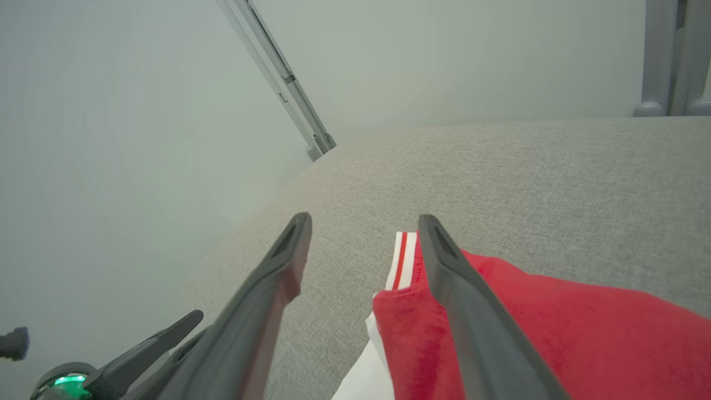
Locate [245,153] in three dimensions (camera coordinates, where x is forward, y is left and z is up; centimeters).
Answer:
(91.7, 36.2, 14.9)

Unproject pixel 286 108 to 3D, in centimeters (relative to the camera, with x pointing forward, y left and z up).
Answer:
(102.0, 25.0, 33.1)

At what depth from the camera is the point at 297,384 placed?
20.7 centimetres

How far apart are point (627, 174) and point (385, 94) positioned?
27.11 inches

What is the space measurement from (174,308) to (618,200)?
1.715 feet

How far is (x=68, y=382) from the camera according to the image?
0.180 metres

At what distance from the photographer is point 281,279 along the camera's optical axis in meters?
0.080

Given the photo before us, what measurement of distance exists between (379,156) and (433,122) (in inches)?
16.07

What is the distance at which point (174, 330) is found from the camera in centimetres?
21.3

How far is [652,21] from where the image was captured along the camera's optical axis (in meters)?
0.377

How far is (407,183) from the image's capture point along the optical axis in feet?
1.103

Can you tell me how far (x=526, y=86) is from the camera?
555 mm

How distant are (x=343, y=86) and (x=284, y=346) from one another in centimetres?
84.6

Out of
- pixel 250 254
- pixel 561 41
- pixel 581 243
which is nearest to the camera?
pixel 581 243

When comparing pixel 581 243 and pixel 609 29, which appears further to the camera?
pixel 609 29

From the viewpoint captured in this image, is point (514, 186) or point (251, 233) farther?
point (251, 233)

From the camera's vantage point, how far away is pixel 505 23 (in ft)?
1.668

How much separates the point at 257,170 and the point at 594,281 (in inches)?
37.47

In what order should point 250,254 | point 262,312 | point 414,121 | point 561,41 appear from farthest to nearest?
point 414,121, point 561,41, point 250,254, point 262,312

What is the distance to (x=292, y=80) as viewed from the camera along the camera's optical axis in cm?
101.8

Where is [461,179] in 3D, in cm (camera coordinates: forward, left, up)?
(29.6, -11.6, 1.9)

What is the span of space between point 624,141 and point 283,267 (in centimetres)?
32.7
